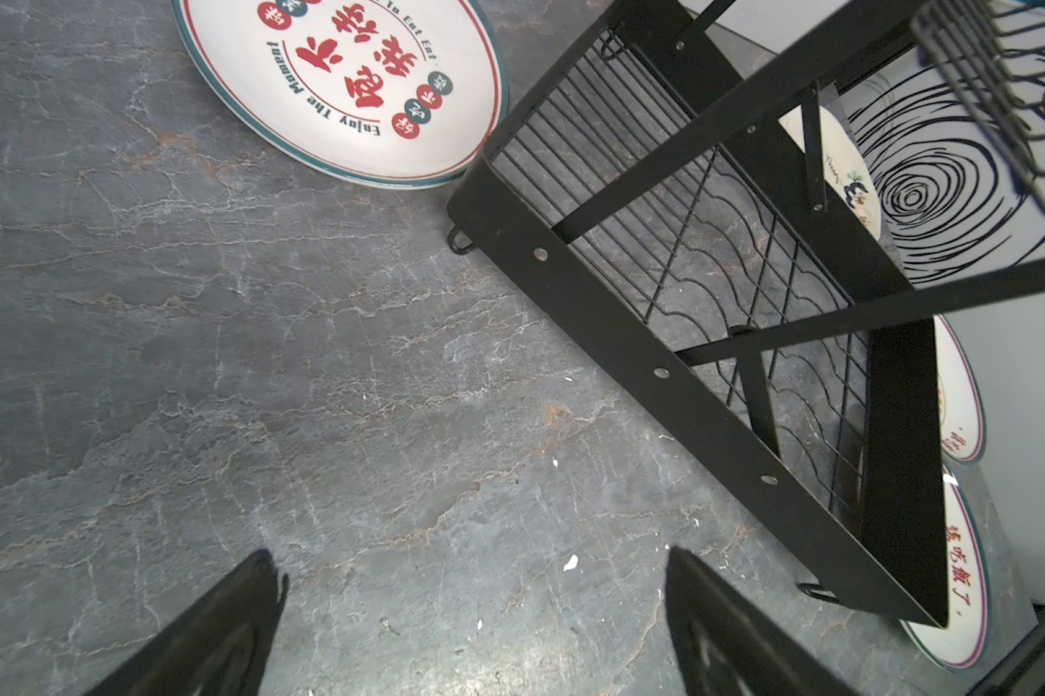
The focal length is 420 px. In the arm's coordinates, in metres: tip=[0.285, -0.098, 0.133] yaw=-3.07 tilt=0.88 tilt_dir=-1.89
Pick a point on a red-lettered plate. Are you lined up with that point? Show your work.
Red-lettered plate: pixel (340, 62)
Spot straight below the gripper: (360, 522)
Gap right in the picture ~ -0.035 m
Gap up in the picture ~ 0.253 m
Picture right, in the arm's axes = (cos(yaw), sin(yaw)) = (cos(-3.07), sin(-3.07)) = (-0.997, -0.072)
Picture up, in the arm's axes = (-sin(yaw), cos(yaw)) = (0.072, -0.997)
Move = gap right * picture right + gap up * picture up = -0.035 * (-0.997, -0.072) + 0.253 * (0.072, -0.997) = (0.053, -0.250) m
Target = tip + move = (0.285, -0.098) + (0.053, -0.250) = (0.338, -0.348) m
Distance to move = sqrt(0.053**2 + (-0.250)**2) = 0.256 m
Lined up (within 0.02 m)? 0.256 >= 0.02, so no
